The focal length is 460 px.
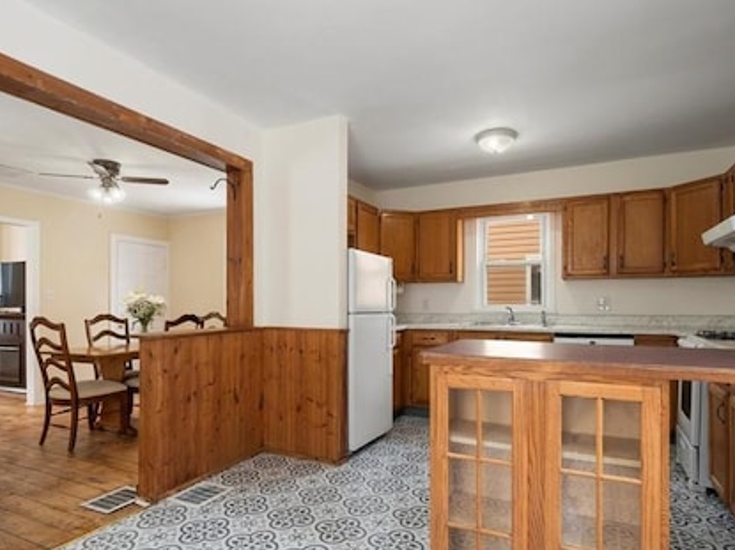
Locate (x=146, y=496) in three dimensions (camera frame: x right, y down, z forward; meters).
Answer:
(-1.31, 1.31, 2.61)

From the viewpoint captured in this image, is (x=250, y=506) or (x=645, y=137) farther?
(x=645, y=137)

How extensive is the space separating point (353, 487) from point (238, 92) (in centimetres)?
266

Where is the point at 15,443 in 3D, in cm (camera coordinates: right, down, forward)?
(-294, 142, 372)

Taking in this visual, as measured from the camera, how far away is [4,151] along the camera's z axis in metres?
4.06

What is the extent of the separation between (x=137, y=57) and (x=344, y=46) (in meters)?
1.17

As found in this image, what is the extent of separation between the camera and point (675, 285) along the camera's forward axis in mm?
4281

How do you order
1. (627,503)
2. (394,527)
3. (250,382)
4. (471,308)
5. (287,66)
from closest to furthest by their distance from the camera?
(627,503)
(394,527)
(287,66)
(250,382)
(471,308)

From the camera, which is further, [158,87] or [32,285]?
[32,285]

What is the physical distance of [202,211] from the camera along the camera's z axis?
6.72 metres

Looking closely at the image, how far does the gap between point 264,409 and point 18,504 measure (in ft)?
5.21

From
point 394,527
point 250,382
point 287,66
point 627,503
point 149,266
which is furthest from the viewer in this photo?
point 149,266

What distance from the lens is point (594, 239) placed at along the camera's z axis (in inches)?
172

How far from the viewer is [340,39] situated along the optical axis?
2.51 metres

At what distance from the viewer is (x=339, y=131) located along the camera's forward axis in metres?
3.46

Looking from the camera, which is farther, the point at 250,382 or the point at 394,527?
the point at 250,382

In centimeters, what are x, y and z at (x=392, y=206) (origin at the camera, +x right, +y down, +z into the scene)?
(29, -80, 560)

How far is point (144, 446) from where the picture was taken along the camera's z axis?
2.67 metres

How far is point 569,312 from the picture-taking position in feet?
15.2

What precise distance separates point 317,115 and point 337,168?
0.41 metres

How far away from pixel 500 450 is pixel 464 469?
16cm

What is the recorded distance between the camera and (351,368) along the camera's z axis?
3.41 meters

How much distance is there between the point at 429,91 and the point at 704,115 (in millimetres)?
2093
